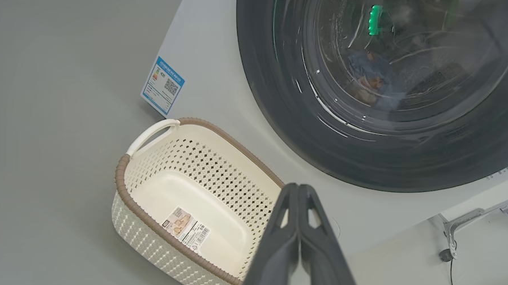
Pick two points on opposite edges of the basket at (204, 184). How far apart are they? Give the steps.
Real span ≈ 24.1 cm
Opposite edges: (153, 264), (234, 139)
Span in pixels = √((234 − 153)² + (264 − 139)²) = 149 px
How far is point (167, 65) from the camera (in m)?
0.517
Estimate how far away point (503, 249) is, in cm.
191.7
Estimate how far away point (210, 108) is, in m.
0.533
